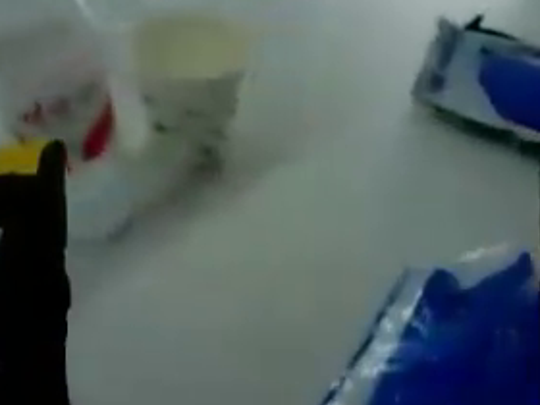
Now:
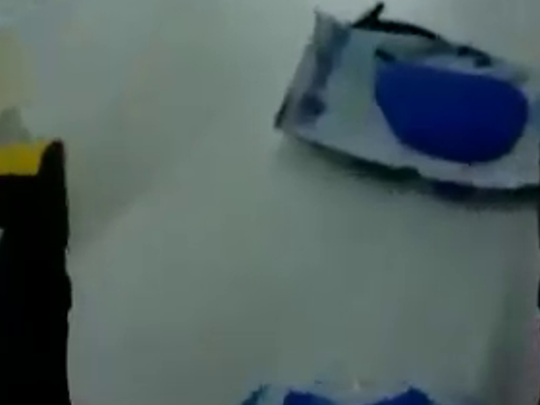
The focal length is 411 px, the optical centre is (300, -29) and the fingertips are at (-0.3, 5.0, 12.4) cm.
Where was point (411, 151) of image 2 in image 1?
[507, 120]
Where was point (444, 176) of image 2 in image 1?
[535, 138]
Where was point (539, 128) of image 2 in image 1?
out of view
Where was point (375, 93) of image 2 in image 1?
[479, 77]
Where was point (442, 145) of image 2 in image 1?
[528, 118]
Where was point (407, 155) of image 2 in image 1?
[505, 122]
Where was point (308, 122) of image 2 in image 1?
[436, 93]
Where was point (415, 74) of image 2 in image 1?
[508, 66]
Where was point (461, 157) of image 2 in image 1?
out of view
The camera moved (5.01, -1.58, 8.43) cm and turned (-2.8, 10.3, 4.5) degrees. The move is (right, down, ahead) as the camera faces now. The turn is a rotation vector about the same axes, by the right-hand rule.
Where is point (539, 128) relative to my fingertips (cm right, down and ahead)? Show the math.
Match in image 1: out of view, so can't triangulate
Estimated depth ≈ 23.0 cm
Right of the camera ≈ 16.3 cm
Down from the camera ≈ 10.6 cm
From the fingertips = (right, down, depth) - fingertips = (16.3, 10.6, 23.0) - (-0.3, 5.0, 12.4) = (16.6, 5.6, 10.6) cm
Between the fingers? no
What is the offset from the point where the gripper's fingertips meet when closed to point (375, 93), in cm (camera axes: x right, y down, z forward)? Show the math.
Match in image 1: (479, 77)
Lens distortion: too large to triangulate
Estimated depth ≈ 25.6 cm
Right of the camera ≈ 4.9 cm
Down from the camera ≈ 7.9 cm
From the fingertips = (right, down, depth) - fingertips = (4.9, 7.9, 25.6) - (-0.3, 5.0, 12.4) = (5.2, 2.9, 13.2) cm
Between the fingers? no
